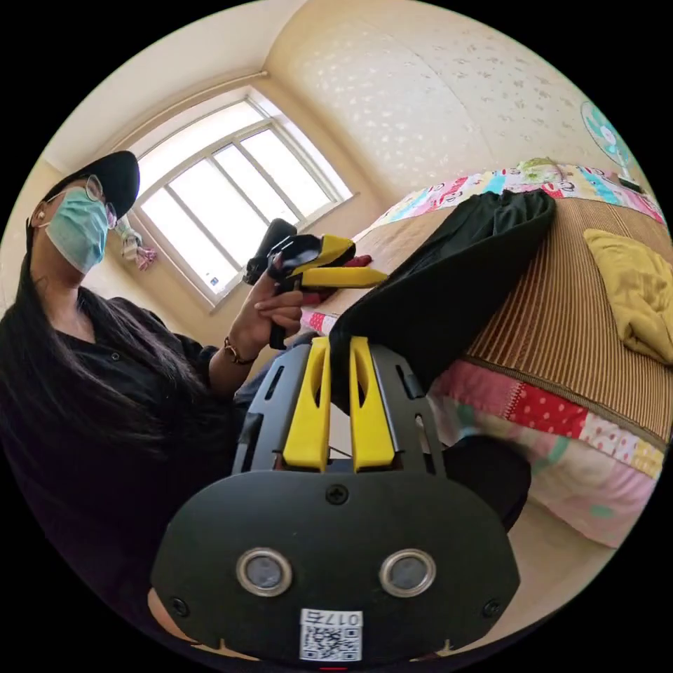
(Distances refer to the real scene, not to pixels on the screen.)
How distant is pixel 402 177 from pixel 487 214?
136.0 centimetres

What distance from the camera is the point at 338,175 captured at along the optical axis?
159.8cm

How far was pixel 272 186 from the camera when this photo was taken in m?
1.55

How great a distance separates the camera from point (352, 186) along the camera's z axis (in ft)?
5.54

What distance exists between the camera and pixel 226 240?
1.58 meters

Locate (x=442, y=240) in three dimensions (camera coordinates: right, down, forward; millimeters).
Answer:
(423, -402, 650)

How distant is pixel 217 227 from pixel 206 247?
225 mm

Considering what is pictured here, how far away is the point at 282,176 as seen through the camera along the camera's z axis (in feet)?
5.14

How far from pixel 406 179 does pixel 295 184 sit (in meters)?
1.13

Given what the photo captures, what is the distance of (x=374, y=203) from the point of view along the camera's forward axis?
1.80m

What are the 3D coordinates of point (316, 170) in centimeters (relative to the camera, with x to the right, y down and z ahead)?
(-20.7, -185.1, 163.0)

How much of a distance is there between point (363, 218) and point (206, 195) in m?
1.64

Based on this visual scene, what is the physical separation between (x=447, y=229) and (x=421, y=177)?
1.21 metres

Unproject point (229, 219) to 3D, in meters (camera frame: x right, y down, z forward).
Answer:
(-1.032, -1.197, 1.520)

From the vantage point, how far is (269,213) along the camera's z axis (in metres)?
1.66

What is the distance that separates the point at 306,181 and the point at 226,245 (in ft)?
3.54

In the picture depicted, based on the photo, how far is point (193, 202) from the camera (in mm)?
1280

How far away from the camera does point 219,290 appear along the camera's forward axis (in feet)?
5.65
